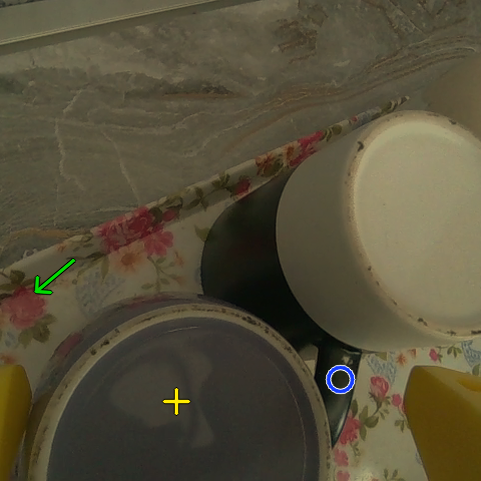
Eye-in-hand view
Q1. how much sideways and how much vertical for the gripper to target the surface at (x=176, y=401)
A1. 1.0 cm left / 0.3 cm down

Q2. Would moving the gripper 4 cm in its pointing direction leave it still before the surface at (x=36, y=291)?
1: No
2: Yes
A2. 2

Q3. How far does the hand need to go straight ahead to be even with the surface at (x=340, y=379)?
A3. 3.0 cm

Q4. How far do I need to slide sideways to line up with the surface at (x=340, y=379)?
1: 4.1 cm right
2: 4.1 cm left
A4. 1

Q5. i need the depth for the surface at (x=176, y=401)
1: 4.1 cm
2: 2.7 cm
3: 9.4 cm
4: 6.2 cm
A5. 3

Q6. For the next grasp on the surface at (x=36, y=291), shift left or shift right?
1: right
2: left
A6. 2

